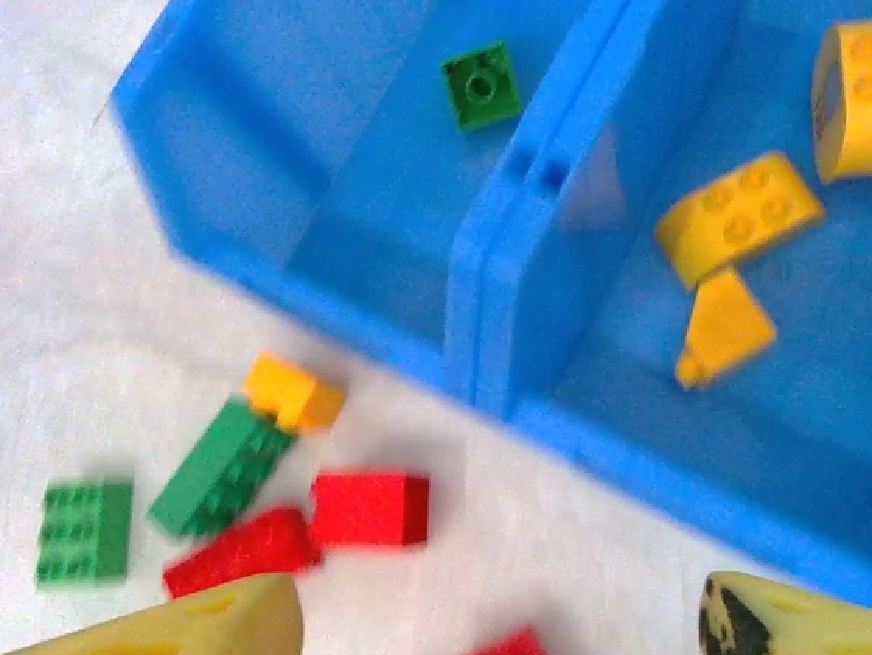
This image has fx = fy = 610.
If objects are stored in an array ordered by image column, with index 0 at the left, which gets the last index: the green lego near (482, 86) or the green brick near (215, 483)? The green lego
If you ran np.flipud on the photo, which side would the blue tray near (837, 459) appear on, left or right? Right
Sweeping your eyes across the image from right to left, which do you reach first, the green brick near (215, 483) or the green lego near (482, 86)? The green lego
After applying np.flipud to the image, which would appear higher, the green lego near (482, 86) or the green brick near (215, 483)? The green brick
